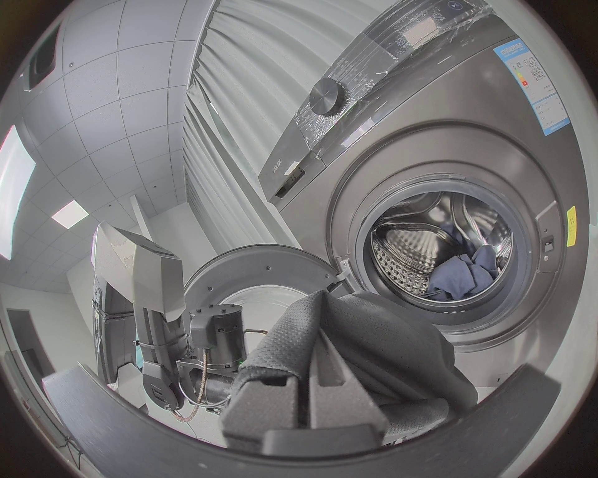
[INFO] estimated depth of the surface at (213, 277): 12 inches
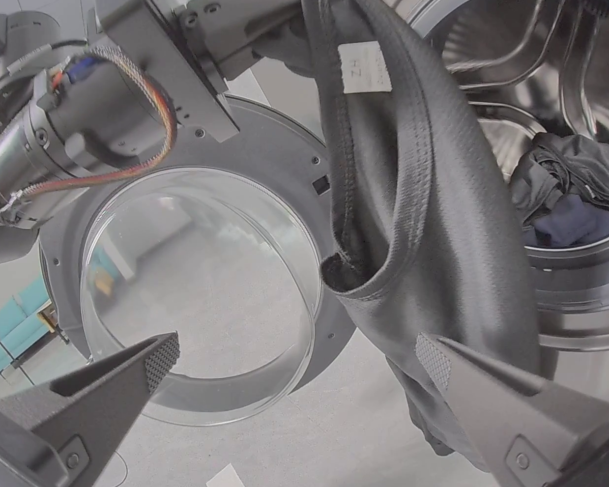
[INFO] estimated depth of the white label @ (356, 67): 3 inches
